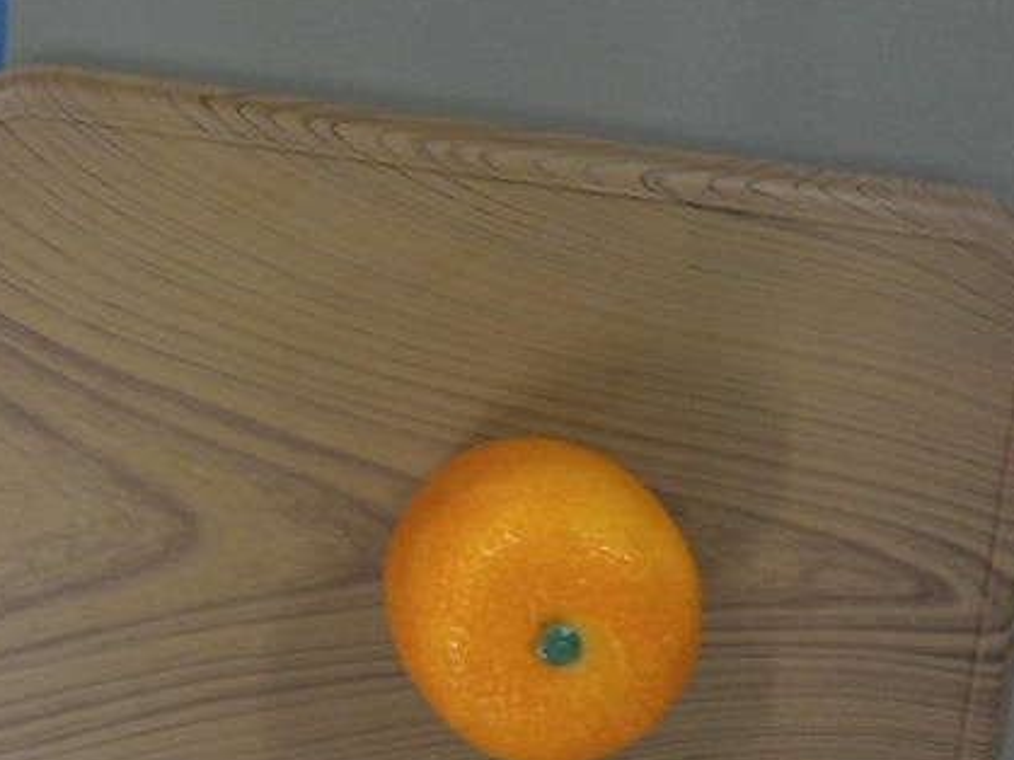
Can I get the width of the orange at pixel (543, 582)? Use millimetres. 68 millimetres
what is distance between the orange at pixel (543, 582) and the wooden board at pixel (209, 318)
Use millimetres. approx 108 millimetres
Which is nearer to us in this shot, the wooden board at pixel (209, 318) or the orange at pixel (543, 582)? The orange, it seems.
